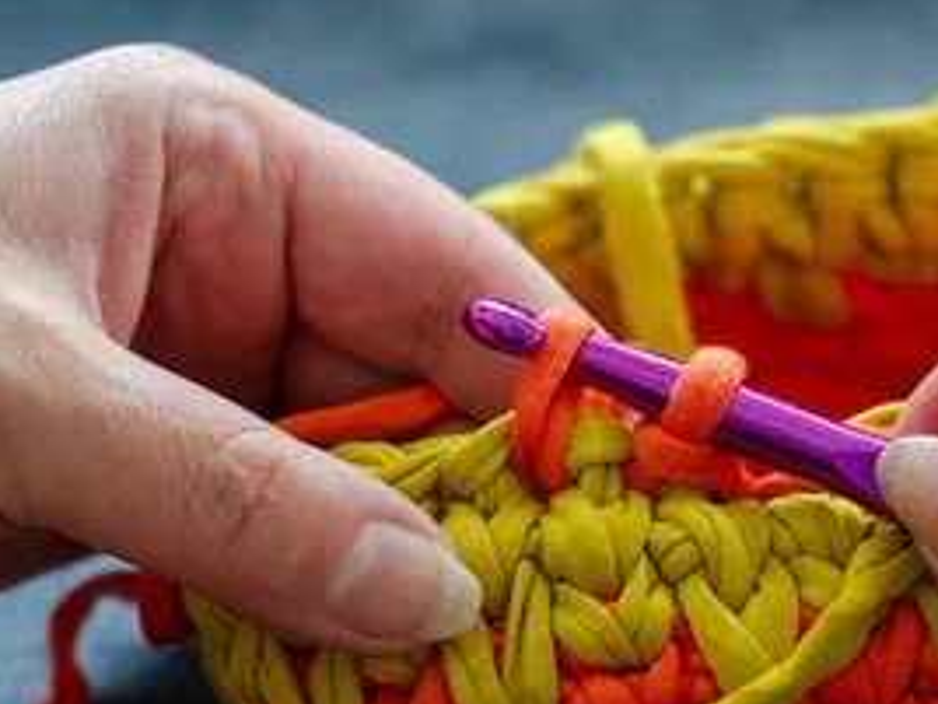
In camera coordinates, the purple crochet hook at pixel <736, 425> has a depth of 41.9 cm.
